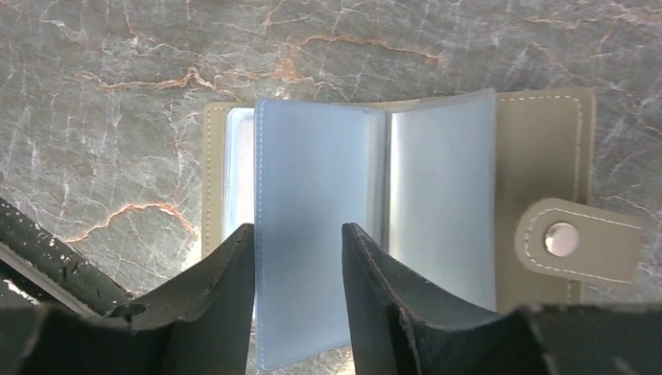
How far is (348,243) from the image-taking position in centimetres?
12.4

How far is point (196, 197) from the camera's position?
0.645 feet

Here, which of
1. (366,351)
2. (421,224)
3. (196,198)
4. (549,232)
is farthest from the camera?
(196,198)

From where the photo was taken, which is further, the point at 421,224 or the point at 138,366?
the point at 421,224

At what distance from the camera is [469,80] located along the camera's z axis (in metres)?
0.180

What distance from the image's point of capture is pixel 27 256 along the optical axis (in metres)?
0.214

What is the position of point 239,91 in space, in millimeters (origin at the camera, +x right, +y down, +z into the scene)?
(-43, -45, 191)

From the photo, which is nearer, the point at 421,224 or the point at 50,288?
the point at 421,224

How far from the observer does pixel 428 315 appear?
0.235 ft

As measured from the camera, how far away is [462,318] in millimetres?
70

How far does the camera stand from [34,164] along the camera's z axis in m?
0.206

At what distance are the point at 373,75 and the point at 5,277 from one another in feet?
0.720

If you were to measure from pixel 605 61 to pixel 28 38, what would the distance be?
0.888 ft

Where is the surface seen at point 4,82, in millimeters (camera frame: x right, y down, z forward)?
(-172, -56, 205)

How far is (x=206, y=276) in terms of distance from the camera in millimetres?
92

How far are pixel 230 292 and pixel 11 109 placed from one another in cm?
19.7

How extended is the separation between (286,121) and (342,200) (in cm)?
3.8

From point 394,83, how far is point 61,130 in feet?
0.551

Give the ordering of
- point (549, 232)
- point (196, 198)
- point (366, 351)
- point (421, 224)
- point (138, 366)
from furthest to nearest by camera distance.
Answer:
point (196, 198) → point (421, 224) → point (549, 232) → point (366, 351) → point (138, 366)

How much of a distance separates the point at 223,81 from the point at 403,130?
87 mm

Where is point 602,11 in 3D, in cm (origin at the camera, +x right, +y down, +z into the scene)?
(10.9, -7.1, 17.3)

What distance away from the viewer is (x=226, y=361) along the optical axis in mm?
84

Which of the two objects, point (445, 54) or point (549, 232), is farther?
point (445, 54)
